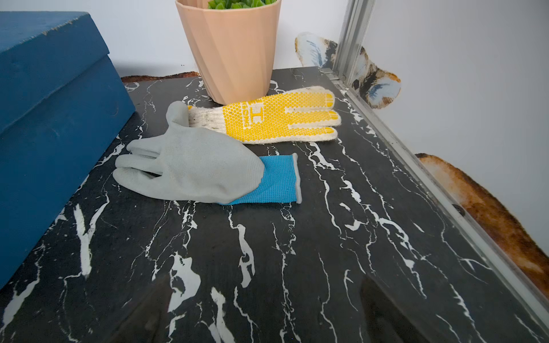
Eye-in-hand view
Operator: Would it be wrong to say the blue shoebox seen at (x=67, y=107) is in the left half of the picture?
Robot: No.
Operator: Scanning this photo from top to bottom, which do you reach first, the blue shoebox seen at (x=67, y=107) or the grey rubber glove seen at (x=208, y=169)?
Robot: The blue shoebox.
Operator: Using pixel coordinates with the origin at the top-left corner, does the blue shoebox seen at (x=67, y=107) have a smaller x value than the grey rubber glove seen at (x=208, y=169)?
Robot: Yes.
Operator: Reading the picture as a north-up map, is the blue shoebox seen at (x=67, y=107) further north than the grey rubber glove seen at (x=208, y=169)?
Robot: Yes.
